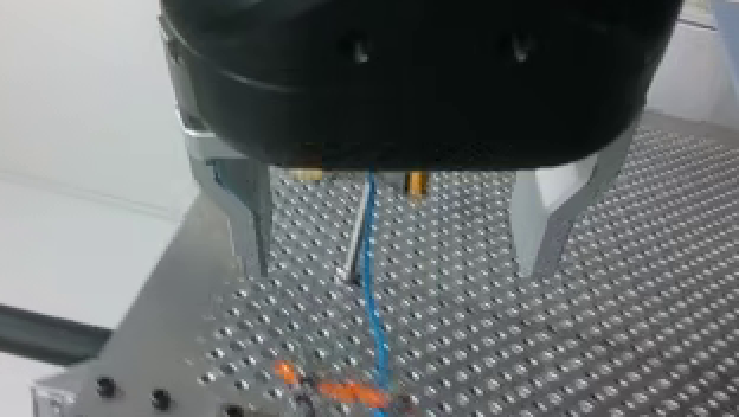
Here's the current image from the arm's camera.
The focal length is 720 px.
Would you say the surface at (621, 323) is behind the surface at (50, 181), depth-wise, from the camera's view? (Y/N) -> N
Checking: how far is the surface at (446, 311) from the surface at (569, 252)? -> 15.9 centimeters
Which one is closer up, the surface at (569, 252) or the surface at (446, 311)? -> the surface at (446, 311)
